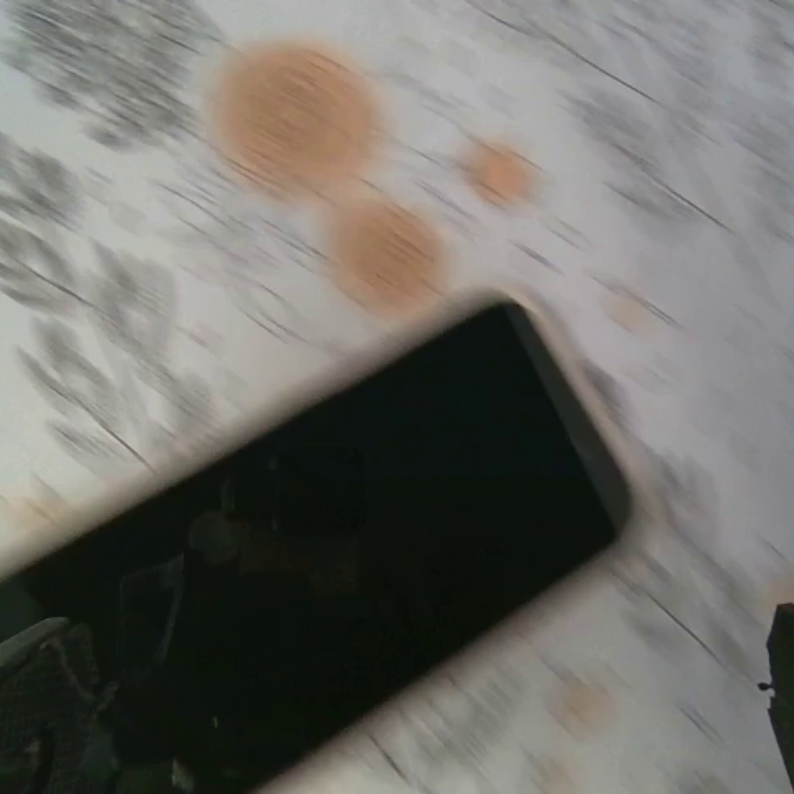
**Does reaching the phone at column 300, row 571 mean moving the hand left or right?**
Left.

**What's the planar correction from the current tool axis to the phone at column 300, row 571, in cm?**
Left: 3.2 centimeters, then down: 3.3 centimeters.

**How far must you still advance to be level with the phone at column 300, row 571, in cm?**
Around 5.8 centimeters.

